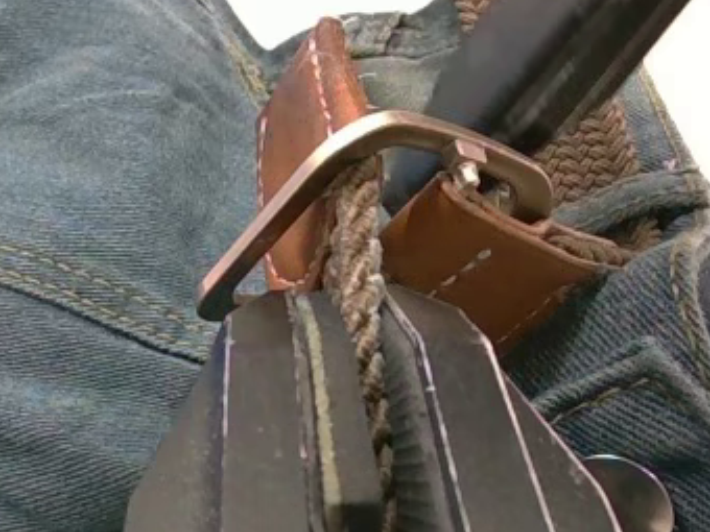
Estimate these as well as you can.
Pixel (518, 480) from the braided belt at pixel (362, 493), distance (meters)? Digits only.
0.012

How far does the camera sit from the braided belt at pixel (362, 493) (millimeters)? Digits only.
60

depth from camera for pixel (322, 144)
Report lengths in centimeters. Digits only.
9.4

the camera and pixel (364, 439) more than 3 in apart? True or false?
False.

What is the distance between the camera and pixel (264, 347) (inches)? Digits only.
2.8

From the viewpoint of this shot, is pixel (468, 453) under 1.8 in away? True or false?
False.

